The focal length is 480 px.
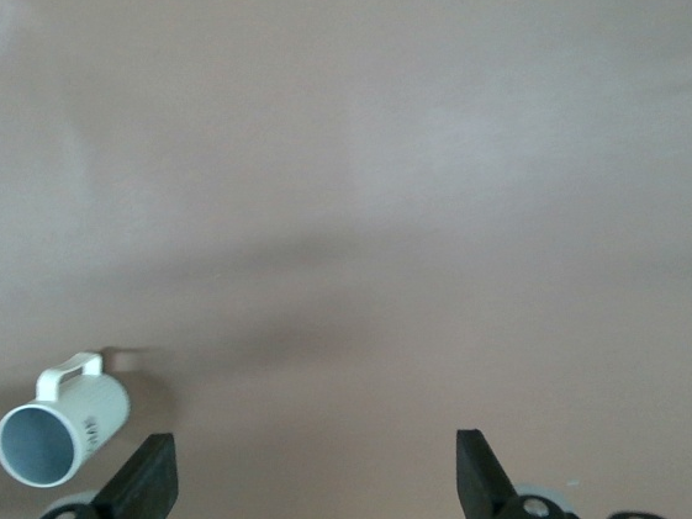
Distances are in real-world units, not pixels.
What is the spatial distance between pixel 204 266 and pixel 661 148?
468mm

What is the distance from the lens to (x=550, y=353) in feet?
1.599

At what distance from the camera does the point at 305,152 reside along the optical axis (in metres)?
0.479

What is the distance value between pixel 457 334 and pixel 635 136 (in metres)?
0.257

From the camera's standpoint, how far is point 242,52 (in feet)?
1.544

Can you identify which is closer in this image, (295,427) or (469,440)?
(469,440)

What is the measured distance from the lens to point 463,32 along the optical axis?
450mm

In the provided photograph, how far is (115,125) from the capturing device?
0.492m

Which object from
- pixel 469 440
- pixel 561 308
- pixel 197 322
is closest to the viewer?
pixel 469 440

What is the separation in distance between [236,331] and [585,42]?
0.447 metres

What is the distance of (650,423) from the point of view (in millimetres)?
489

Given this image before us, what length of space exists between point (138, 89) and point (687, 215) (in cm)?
55.7

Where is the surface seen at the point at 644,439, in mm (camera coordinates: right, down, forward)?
(313, 189, 492)

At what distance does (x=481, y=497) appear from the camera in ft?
0.390

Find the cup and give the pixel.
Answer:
(64, 429)

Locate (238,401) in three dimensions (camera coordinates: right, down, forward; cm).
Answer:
(-11.9, 15.7, 52.6)

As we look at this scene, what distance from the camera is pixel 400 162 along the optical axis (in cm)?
47.3

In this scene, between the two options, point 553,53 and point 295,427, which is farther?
point 295,427
